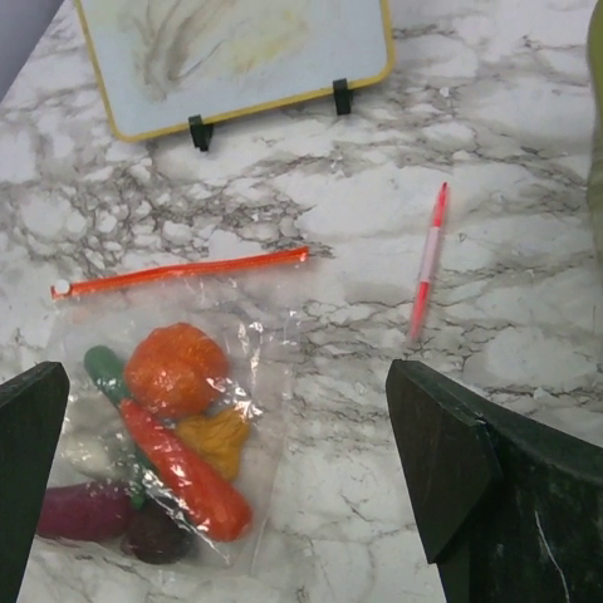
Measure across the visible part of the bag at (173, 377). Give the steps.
Actual span ≈ 25.8 cm
Opposite edges: (163, 564), (179, 266)
Span in pixels = √((179 − 163)² + (564 − 266)²) = 298 px
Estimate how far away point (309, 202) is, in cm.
49.7
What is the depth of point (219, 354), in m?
0.443
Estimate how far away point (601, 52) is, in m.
0.264
